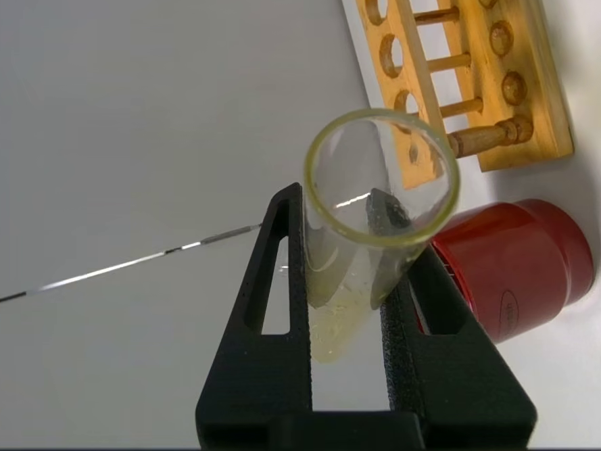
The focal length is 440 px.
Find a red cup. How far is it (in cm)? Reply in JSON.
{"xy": [512, 247], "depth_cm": 23.5}
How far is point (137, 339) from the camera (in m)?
0.396
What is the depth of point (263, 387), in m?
0.072
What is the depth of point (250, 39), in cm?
42.3
